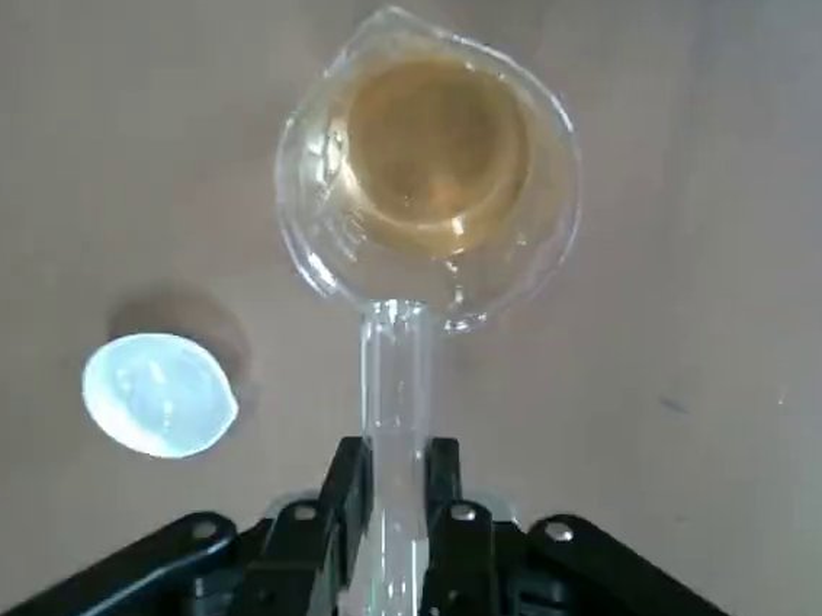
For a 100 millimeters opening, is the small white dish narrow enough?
Yes.
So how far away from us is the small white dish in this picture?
~257 millimeters.
